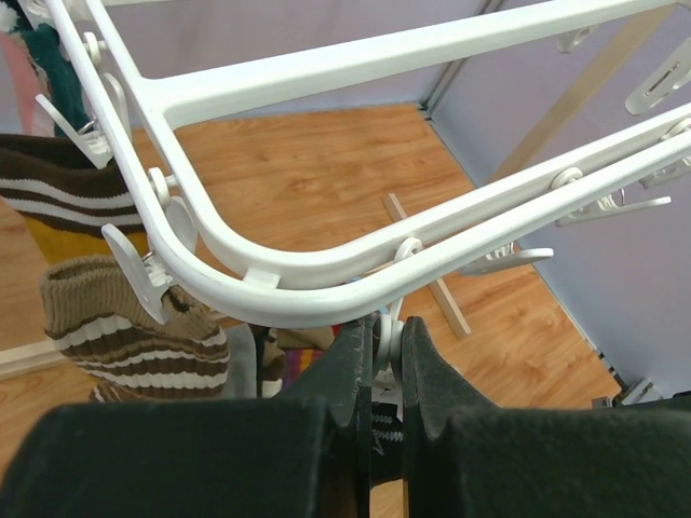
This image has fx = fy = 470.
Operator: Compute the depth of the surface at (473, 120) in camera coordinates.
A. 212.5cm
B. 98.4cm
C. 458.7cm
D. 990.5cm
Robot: B
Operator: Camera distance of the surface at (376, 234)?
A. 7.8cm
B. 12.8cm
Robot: B
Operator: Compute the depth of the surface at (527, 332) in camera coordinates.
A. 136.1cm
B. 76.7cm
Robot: B
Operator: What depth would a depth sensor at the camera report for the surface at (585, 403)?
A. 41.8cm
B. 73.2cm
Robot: B
